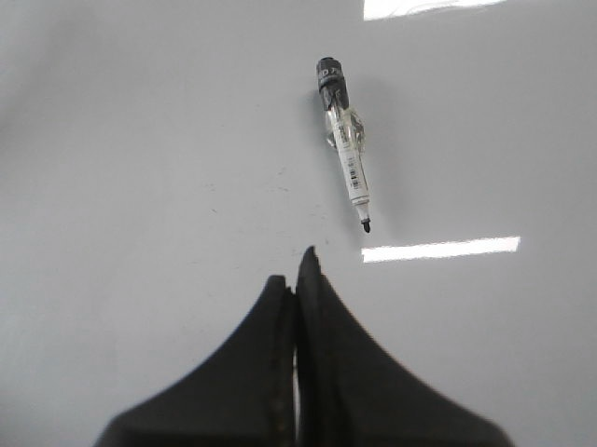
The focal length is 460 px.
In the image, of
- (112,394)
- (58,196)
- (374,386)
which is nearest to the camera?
(374,386)

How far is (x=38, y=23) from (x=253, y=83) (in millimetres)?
199

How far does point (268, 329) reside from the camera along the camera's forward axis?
8.8cm

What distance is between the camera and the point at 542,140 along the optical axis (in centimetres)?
35.5

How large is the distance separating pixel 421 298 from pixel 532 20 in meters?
0.242

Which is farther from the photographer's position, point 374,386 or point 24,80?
point 24,80

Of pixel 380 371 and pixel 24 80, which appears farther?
pixel 24 80

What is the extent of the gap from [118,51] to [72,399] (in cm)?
28.1

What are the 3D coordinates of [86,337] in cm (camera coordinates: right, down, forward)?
(-16.2, 10.2, 35.0)

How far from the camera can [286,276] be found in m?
0.349

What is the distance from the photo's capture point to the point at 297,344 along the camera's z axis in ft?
0.352

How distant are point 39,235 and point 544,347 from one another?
391 mm

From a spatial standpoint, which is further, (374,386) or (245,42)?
(245,42)

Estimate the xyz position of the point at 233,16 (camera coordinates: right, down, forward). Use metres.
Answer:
(-0.056, -0.159, 0.391)

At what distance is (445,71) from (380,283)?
179 millimetres

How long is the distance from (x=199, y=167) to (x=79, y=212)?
4.01 inches

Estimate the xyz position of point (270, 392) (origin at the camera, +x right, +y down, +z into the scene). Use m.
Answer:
(-0.004, 0.026, 0.064)

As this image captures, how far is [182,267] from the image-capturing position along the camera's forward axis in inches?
13.99

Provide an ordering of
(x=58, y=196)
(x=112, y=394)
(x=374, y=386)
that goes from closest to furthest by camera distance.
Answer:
(x=374, y=386) < (x=112, y=394) < (x=58, y=196)

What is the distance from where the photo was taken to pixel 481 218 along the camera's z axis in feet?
1.141

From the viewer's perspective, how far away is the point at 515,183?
13.81 inches

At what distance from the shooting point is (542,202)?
0.347m

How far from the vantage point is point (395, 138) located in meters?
0.364
